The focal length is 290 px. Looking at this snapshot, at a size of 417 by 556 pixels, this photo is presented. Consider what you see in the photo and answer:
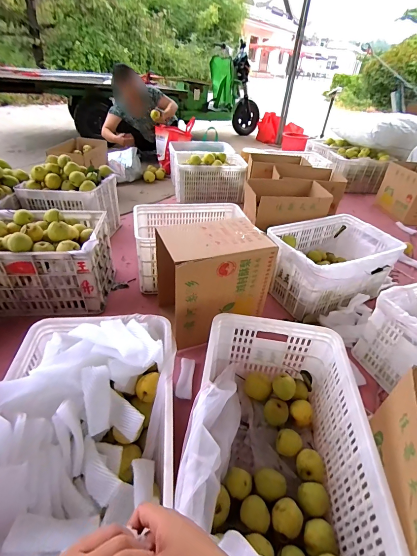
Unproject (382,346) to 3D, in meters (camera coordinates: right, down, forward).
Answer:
(0.588, 0.230, 0.965)

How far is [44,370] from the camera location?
62.4 cm

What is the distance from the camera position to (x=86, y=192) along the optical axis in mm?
1366

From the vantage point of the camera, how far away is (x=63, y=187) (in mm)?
1455

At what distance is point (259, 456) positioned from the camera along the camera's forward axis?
30.56 inches

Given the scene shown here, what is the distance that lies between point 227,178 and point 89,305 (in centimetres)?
137.0

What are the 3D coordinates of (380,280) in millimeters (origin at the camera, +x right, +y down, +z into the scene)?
(771, 10, 1283)

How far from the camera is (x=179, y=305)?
900 mm

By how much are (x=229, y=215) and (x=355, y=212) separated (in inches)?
48.47

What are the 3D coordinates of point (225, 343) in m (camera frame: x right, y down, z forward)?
(0.053, 0.201, 0.874)

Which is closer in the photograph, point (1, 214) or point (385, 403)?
point (385, 403)

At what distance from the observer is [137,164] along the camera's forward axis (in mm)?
2303

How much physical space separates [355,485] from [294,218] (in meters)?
1.18

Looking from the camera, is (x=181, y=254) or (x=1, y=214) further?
(x=1, y=214)

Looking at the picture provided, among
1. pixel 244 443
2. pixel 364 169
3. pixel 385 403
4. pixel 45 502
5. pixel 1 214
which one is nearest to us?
pixel 45 502

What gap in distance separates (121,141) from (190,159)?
730 mm

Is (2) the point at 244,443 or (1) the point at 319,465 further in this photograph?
(2) the point at 244,443

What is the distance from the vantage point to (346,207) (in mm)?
2288

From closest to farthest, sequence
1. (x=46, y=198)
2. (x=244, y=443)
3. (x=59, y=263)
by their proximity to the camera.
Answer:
(x=244, y=443)
(x=59, y=263)
(x=46, y=198)

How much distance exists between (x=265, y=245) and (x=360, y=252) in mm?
733

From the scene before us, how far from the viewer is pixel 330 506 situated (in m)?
0.67

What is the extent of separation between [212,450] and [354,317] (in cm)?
90.6

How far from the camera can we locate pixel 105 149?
6.837 ft
